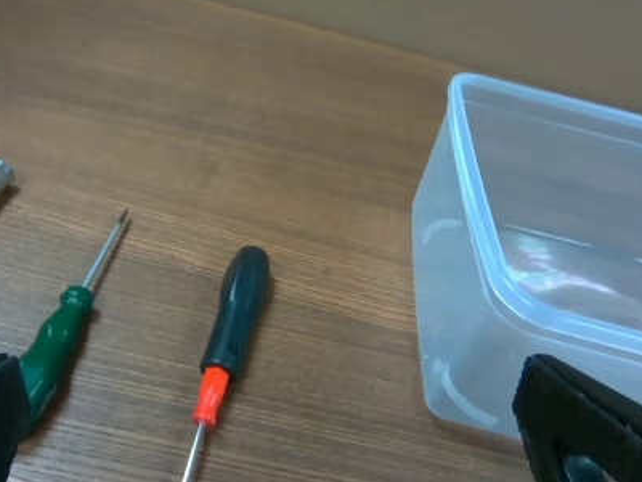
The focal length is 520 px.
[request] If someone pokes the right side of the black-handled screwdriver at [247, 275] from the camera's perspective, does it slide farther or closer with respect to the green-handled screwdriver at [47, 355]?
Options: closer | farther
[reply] closer
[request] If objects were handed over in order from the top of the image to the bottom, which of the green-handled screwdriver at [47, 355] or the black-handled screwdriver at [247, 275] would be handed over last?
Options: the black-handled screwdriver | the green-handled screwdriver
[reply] the green-handled screwdriver
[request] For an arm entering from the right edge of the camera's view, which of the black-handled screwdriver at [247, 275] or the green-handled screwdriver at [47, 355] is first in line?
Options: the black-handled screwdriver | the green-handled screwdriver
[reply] the black-handled screwdriver
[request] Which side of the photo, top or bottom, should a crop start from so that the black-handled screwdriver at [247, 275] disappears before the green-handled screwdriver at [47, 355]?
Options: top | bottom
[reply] top
